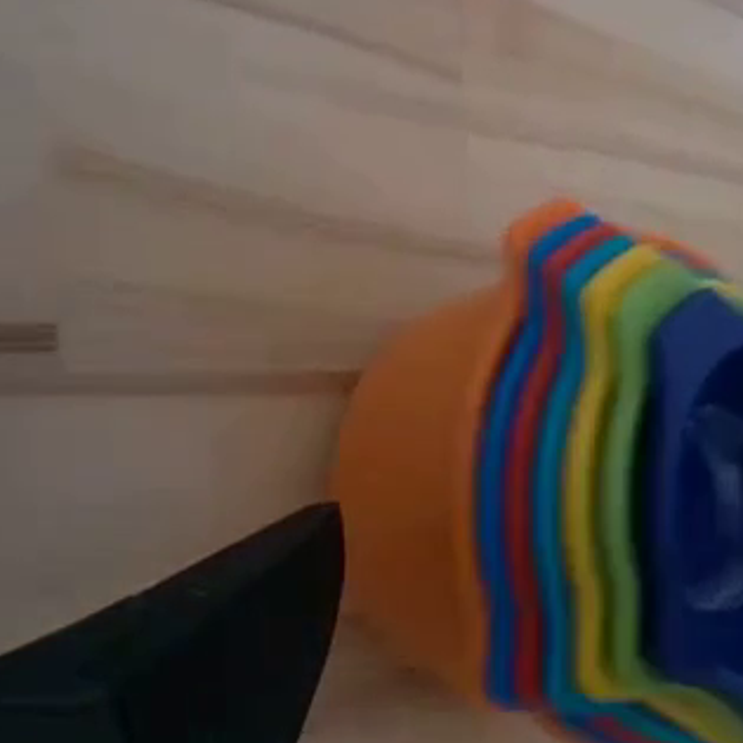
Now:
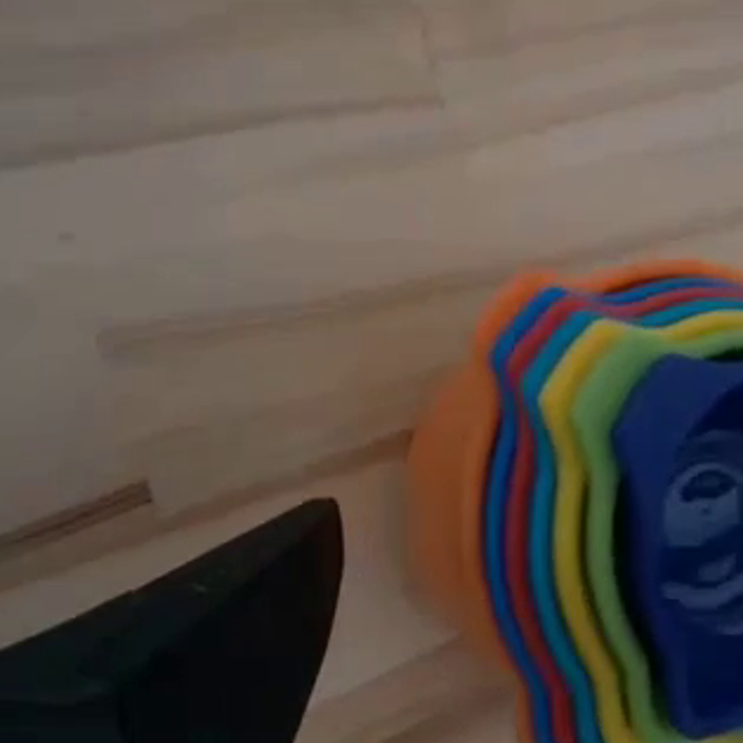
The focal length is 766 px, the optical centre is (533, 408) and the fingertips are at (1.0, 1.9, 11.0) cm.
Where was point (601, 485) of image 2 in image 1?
[629, 391]
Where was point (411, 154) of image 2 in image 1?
[420, 111]
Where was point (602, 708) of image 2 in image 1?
[580, 637]
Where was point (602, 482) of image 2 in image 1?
[631, 388]
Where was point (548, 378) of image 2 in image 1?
[592, 278]
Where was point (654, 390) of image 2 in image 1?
[690, 316]
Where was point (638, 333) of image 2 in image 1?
[676, 267]
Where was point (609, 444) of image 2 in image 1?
[646, 351]
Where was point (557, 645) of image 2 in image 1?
[547, 555]
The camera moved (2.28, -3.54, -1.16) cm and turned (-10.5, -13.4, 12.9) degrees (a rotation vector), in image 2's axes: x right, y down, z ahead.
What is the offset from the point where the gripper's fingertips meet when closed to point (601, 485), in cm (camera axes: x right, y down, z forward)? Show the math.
Match in image 1: (629, 391)
Lens distortion: small
With the camera's turn undone = (629, 391) rotated by (10.5, 13.4, -12.9) degrees = (800, 199)
Disparity in y = 199 - 485 = -286 px
Pixels from centre = 199 - 408 = -209 px
Depth = (focal length * move down - pixels from centre * move ahead) / disparity = (766 * (-3.54) - (-209) * (-1.16)) / (-286) = (-2711.64 - 242.44) / (-286) = -2954.08 / (-286) = 10.3 cm
Right of the camera = (x - centre x) * depth / focal length = (601 - 533) * 10.3 / 766 = 0.9 cm
Down from the camera = (y - centre y) * depth / focal length = (485 - 408) * 10.3 / 766 = 1.0 cm
From the fingertips = (right, down, depth) - fingertips = (0.9, 1.0, 10.3) - (1.0, 1.9, 11.0) = (-0.1, -0.9, -0.7) cm
Would the fingertips close on that exact spot? maybe
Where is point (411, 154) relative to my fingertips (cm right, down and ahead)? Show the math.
Match in image 1: (420, 111)
Lens distortion: small
With the camera's turn undone = (420, 111) rotated by (10.5, 13.4, -12.9) degrees = (512, -41)
Disparity in y = -41 - 154 = -195 px
Pixels from centre = -41 - 408 = -449 px
Depth = (focal length * move down - pixels from centre * move ahead) / disparity = (766 * (-3.54) - (-449) * (-1.16)) / (-195) = (-2711.64 - 520.84) / (-195) = -3232.48 / (-195) = 16.6 cm
Right of the camera = (x - centre x) * depth / focal length = (411 - 533) * 16.6 / 766 = -2.6 cm
Down from the camera = (y - centre y) * depth / focal length = (154 - 408) * 16.6 / 766 = -5.5 cm
From the fingertips = (right, down, depth) - fingertips = (-2.6, -5.5, 16.6) - (1.0, 1.9, 11.0) = (-3.6, -7.4, 5.6) cm
Would the fingertips close on that exact spot? no
